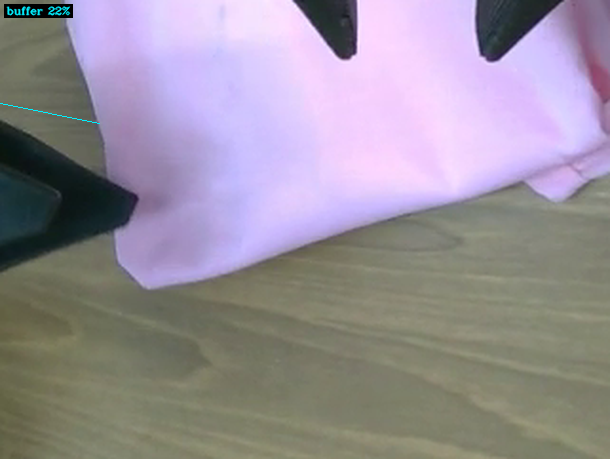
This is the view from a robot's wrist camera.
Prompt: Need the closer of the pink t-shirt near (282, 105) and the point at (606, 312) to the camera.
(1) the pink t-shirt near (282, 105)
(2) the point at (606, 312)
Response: 2

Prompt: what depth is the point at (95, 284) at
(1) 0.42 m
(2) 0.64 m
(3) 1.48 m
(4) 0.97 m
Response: 1

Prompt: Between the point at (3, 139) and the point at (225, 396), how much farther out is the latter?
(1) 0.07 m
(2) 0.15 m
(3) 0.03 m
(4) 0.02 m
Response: 1

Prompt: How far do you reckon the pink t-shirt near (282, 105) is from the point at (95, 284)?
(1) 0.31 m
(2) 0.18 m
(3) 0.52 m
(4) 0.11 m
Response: 2

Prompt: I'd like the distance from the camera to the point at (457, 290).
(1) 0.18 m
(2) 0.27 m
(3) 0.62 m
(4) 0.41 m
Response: 2

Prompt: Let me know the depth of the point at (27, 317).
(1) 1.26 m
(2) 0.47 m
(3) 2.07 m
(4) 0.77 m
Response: 2

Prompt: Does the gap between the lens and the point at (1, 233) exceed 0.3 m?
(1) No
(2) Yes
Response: 1

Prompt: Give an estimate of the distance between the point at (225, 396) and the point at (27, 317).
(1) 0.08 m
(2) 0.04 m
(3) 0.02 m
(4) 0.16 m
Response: 4

